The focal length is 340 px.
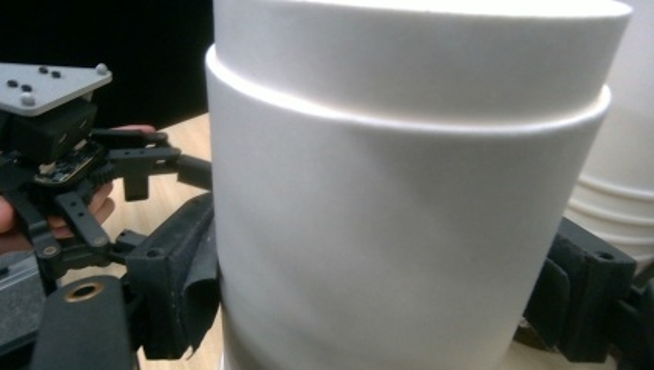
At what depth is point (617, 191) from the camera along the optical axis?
0.470 ft

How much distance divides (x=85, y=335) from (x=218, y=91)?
0.142 ft

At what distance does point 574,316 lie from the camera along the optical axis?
6.9 cm

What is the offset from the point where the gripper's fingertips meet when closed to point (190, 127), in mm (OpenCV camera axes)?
(-202, -89, 364)

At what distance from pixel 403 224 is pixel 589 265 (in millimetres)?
48

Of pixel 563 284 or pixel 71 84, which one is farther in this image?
pixel 71 84

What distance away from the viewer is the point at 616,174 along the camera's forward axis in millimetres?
142

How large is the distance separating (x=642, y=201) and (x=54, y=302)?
200 mm

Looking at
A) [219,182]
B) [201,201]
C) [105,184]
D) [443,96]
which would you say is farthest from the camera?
[105,184]

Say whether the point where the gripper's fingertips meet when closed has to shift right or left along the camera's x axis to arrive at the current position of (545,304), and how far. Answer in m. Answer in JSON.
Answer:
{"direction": "right", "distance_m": 0.041}

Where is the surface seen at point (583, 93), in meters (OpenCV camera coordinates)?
(0.033, -0.012, 0.042)

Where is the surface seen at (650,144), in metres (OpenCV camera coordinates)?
(0.127, -0.016, 0.131)

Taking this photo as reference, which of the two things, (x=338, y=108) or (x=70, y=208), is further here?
(x=70, y=208)

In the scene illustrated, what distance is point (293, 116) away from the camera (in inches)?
1.66

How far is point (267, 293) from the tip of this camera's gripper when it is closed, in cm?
5.8

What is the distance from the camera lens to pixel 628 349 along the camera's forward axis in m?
0.064

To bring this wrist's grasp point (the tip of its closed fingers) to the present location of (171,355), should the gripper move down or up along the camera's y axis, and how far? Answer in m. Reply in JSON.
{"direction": "down", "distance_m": 0.027}

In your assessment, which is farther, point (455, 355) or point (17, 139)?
point (17, 139)

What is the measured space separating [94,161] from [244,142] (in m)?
0.230

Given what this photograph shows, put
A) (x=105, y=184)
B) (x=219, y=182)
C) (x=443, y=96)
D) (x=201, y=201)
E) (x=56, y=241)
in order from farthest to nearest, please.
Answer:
(x=105, y=184) > (x=56, y=241) > (x=201, y=201) > (x=219, y=182) > (x=443, y=96)

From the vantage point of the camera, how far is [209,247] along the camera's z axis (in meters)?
0.075

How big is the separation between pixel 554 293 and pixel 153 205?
0.373 m

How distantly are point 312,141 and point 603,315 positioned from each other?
7.2 cm

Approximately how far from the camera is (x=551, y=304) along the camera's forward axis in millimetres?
73

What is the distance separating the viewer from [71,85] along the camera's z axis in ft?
0.645

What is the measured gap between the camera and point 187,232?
73 millimetres

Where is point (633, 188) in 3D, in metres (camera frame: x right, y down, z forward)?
(0.130, 0.002, 0.141)
